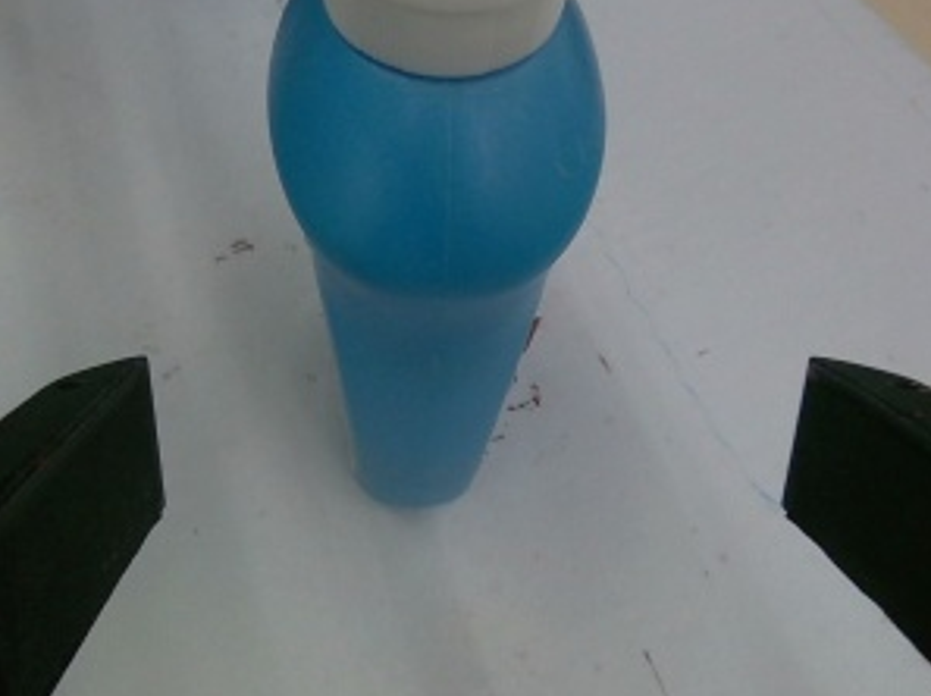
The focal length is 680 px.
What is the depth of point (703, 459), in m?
0.24
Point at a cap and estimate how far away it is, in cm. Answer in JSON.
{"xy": [440, 23], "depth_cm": 7.5}
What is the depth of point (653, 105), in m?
0.31
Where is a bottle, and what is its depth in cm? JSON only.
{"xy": [437, 98], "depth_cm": 8.5}
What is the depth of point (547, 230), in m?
0.09
